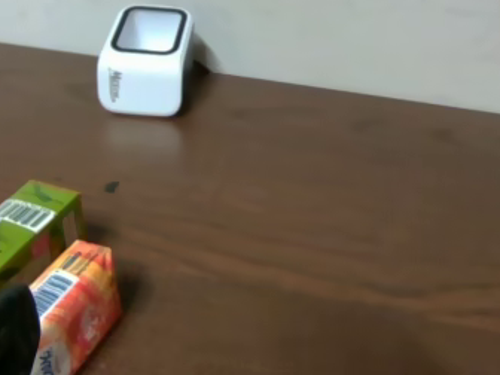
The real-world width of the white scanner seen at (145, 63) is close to 90mm.
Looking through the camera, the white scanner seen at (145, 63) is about 484mm away.
